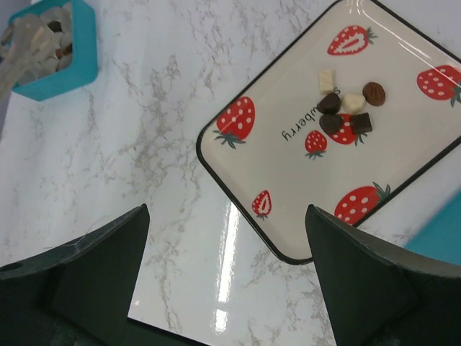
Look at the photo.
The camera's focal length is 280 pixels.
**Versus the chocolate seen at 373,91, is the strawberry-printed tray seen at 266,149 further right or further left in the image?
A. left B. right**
A.

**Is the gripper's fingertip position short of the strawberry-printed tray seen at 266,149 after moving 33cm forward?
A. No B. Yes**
A.

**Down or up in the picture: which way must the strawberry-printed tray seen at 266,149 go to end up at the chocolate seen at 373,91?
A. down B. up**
B.

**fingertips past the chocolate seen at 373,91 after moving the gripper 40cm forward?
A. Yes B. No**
A.

